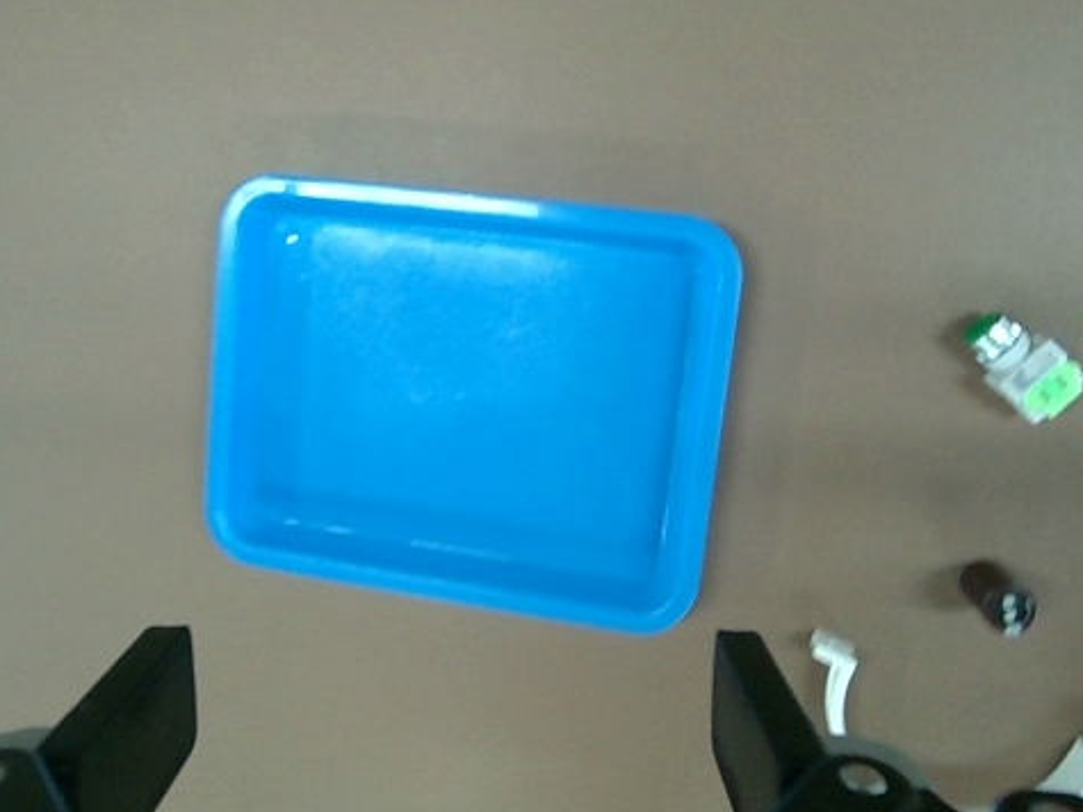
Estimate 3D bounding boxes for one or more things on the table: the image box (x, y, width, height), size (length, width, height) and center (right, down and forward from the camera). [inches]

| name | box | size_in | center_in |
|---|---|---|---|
| small black cylinder | [960, 559, 77, 77] | [1.1, 1.1, 1.9] | [10.6, 4.4, 21.4] |
| blue plastic tray | [207, 178, 536, 454] | [13.0, 10.3, 1.1] | [-2.1, -0.2, 22.7] |

